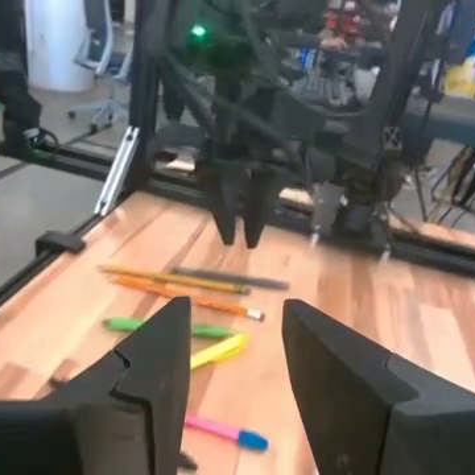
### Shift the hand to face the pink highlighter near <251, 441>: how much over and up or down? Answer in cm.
3.2 cm to the right, then 21.6 cm down

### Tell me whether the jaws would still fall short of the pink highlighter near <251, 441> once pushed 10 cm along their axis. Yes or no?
yes

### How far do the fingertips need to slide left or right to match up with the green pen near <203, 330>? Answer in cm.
0.5 cm to the left

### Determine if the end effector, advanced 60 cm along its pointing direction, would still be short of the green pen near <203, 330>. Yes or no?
no

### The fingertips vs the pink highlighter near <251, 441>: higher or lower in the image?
higher

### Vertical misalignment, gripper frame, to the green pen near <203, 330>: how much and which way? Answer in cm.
19.1 cm down

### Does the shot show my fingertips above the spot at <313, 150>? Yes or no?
no

